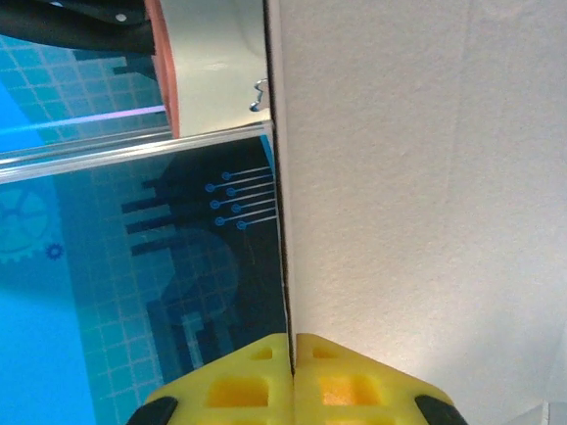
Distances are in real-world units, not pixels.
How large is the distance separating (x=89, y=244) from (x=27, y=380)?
233mm

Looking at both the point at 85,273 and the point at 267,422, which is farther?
the point at 85,273

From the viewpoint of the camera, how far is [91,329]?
2.128 feet

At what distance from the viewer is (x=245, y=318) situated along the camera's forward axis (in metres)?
0.706

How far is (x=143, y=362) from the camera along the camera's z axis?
647 millimetres

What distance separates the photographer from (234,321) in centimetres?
69.9

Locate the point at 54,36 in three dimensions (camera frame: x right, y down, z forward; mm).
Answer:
(-159, -122, 266)

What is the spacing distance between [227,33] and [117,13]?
101mm

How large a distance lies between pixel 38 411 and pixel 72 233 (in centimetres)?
29.0

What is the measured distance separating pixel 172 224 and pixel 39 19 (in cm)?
50.7

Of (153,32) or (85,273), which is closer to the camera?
(153,32)

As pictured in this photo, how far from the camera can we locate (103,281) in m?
0.678

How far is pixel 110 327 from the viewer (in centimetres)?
65.5

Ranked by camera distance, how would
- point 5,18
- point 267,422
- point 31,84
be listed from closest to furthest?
point 267,422 → point 5,18 → point 31,84

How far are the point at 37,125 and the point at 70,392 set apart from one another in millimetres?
444

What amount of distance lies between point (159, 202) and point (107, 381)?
0.324 m

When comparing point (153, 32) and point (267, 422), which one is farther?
point (153, 32)

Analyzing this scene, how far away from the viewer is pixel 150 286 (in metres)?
0.691

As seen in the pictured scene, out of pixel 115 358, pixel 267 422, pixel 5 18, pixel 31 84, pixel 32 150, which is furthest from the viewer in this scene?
pixel 32 150

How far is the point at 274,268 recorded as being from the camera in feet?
2.461

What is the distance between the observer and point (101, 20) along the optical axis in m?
0.282

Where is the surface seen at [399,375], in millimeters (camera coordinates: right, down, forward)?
(21, 30, 70)

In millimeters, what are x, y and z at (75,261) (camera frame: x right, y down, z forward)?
(-368, 88, 680)
